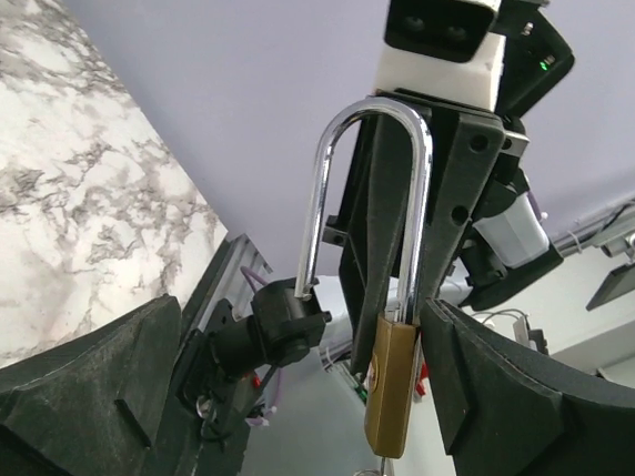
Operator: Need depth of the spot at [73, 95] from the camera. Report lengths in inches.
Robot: 21.3 in.
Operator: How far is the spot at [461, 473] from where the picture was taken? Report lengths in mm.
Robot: 107 mm.
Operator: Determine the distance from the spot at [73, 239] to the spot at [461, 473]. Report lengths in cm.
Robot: 42.0 cm.
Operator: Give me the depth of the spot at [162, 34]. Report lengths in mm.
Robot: 679 mm.
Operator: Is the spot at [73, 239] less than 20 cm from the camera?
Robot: No.
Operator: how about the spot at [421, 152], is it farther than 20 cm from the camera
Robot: No.
